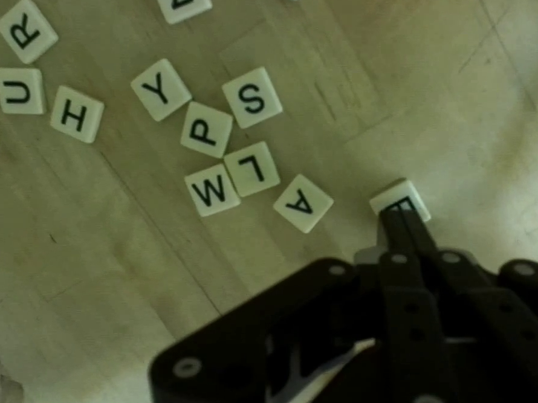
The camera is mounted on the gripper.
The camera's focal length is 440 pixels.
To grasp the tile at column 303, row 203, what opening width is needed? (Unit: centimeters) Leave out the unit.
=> 1.9
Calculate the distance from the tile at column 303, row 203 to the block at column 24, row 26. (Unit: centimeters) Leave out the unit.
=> 13.2
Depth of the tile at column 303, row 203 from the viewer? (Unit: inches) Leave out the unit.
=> 7.2
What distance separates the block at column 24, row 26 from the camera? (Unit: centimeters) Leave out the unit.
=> 17.8
